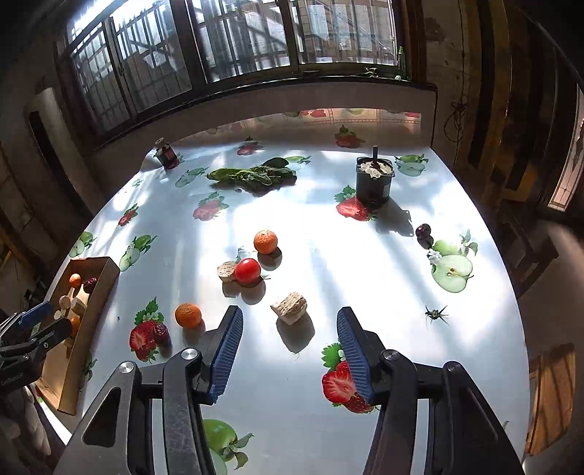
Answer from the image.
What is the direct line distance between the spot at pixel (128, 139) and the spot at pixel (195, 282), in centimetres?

The spot at pixel (128, 139) and the spot at pixel (195, 282) sit about 168.2 cm from each other.

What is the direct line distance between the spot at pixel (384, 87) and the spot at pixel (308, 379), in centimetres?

The spot at pixel (384, 87) and the spot at pixel (308, 379) sit about 125.6 cm from each other.

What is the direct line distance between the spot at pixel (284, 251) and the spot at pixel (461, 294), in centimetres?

The spot at pixel (284, 251) and the spot at pixel (461, 294) sit about 23.7 cm from each other.

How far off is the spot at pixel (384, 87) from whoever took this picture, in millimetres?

The spot at pixel (384, 87) has a depth from the camera of 840 mm.

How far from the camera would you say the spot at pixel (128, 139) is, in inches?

The depth of the spot at pixel (128, 139) is 47.9 in.

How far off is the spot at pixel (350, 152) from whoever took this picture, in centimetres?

Along the camera's viewing axis, the spot at pixel (350, 152) is 46.6 cm out.

